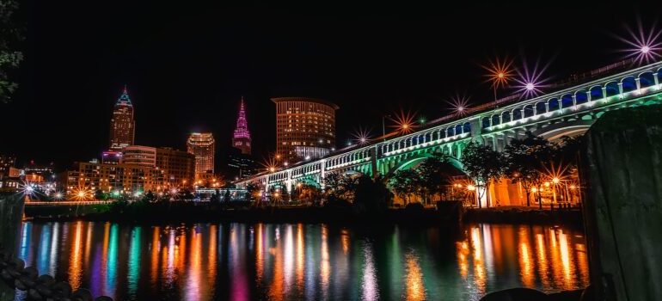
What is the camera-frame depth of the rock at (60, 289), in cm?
330.5
